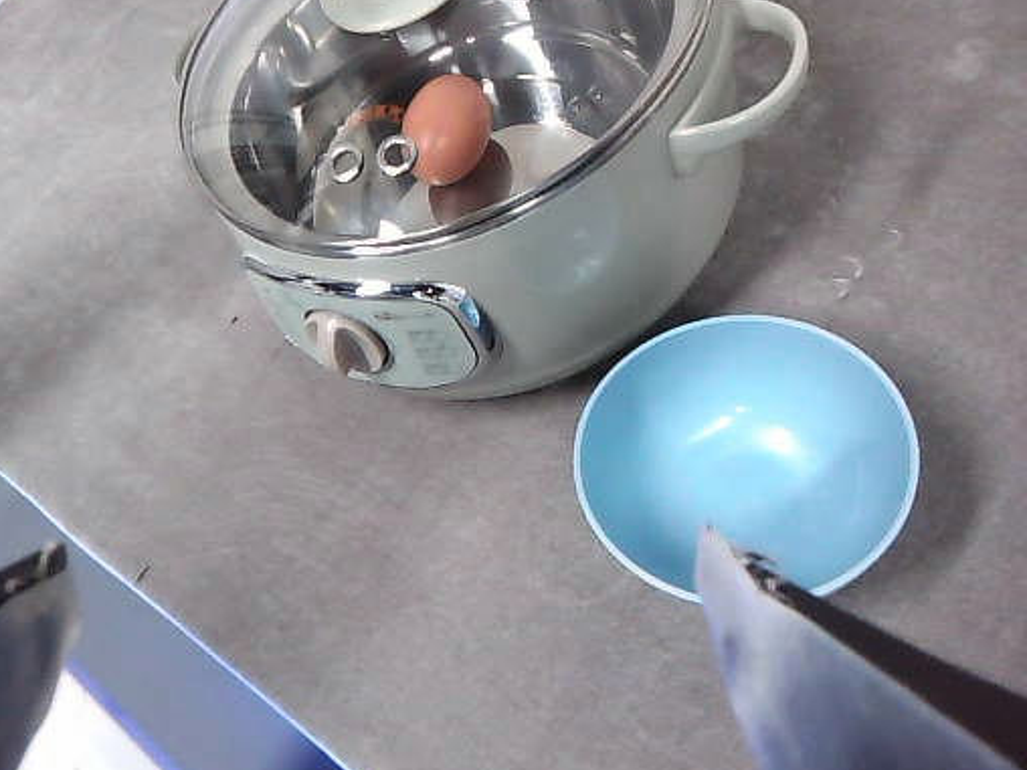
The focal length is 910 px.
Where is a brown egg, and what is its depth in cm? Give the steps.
Pixel: (449, 112)
Endpoints: (446, 75), (446, 184)
Size in pixels = 184 − 75 = 109 px
Actual size ≈ 5.3 cm
Depth = focal length × actual size / size in pixels = 910 × 5.3 / 109 = 44.2 cm
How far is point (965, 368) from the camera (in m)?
0.380
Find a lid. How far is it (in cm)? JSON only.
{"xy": [409, 73], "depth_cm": 47.8}
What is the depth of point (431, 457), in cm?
45.0
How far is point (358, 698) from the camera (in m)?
0.404
